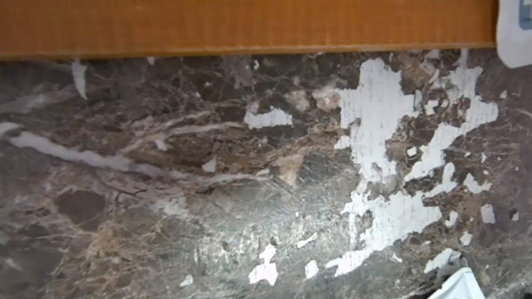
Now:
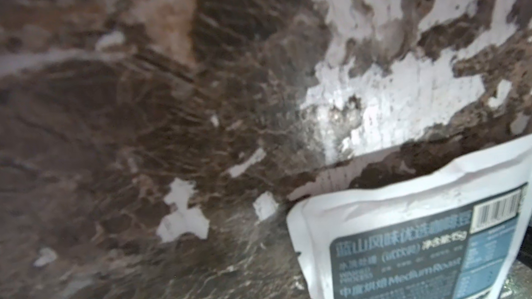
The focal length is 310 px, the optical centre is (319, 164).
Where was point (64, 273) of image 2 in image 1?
[191, 294]
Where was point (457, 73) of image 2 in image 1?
[425, 204]
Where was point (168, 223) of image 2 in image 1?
[256, 271]
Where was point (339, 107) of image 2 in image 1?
[360, 215]
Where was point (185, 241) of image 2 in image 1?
[261, 285]
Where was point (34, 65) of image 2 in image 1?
[229, 179]
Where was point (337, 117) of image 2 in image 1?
[359, 220]
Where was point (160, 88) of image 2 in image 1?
[277, 195]
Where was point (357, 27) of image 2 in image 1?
[373, 176]
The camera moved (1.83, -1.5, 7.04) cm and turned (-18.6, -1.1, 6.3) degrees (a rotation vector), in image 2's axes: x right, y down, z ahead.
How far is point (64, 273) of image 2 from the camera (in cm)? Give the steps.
Match in image 1: (191, 294)
Lens distortion: small, but non-square pixels can throw off triangulation
Depth by eye ≈ 8.6 cm
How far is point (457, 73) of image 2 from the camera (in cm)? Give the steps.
Match in image 1: (425, 204)
Lens distortion: small, but non-square pixels can throw off triangulation
Depth by eye ≈ 9.3 cm
